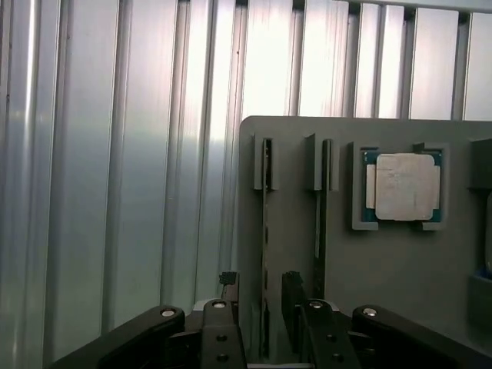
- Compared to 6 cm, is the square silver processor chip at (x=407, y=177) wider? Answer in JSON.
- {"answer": false}
